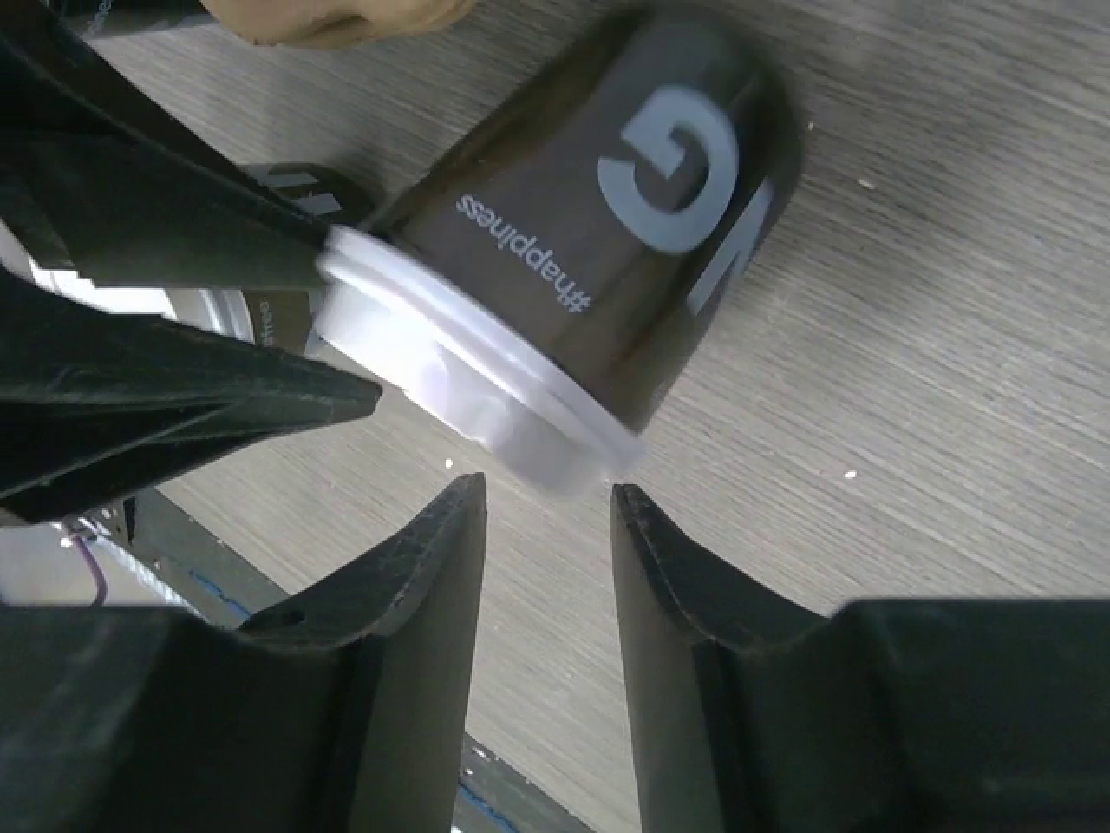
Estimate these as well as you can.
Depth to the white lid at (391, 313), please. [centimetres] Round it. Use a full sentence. The distance between the lens and the white lid at (391, 313) is 13 centimetres.
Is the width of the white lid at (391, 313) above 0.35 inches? yes
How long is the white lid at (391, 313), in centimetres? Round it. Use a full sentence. The maximum extent of the white lid at (391, 313) is roughly 8 centimetres.
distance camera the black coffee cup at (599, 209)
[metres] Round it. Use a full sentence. The black coffee cup at (599, 209) has a depth from the camera of 0.13 metres.
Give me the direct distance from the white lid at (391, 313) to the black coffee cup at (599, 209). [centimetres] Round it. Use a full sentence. From the white lid at (391, 313) to the black coffee cup at (599, 209) it is 5 centimetres.
